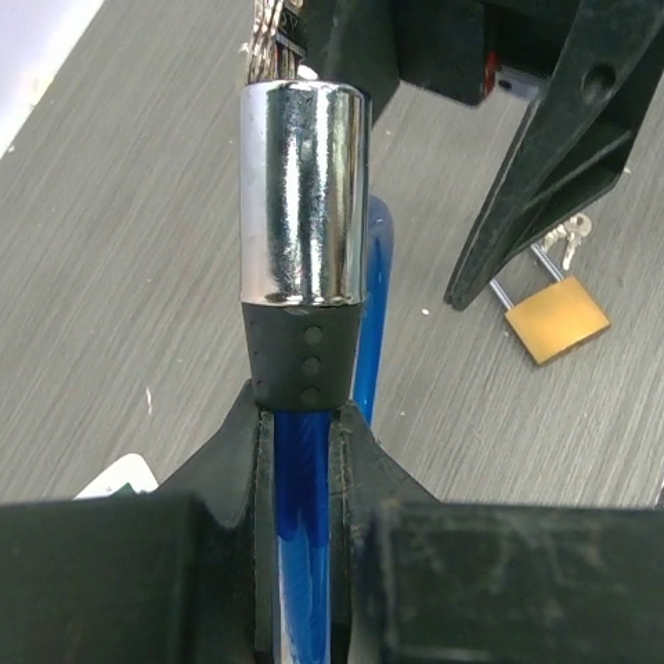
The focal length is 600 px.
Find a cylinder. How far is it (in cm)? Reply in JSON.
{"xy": [305, 116], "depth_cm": 10.1}
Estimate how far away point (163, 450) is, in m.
0.485
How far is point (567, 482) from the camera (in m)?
0.394
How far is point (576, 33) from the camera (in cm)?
15.6
